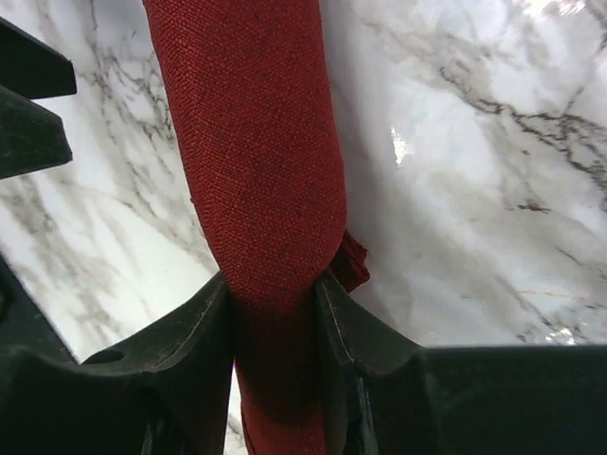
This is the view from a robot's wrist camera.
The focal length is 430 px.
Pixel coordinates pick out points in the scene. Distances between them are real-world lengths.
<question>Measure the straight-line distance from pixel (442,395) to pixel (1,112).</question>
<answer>10.8 cm</answer>
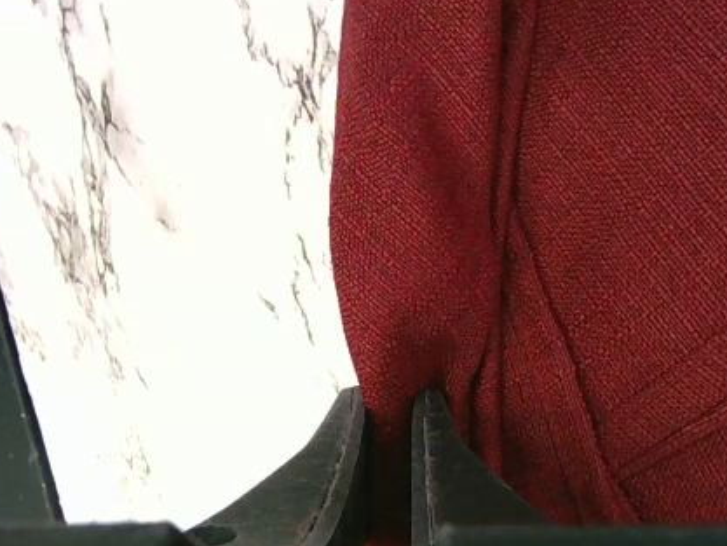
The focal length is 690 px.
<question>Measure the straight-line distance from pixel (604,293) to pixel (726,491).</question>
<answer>4.1 cm</answer>
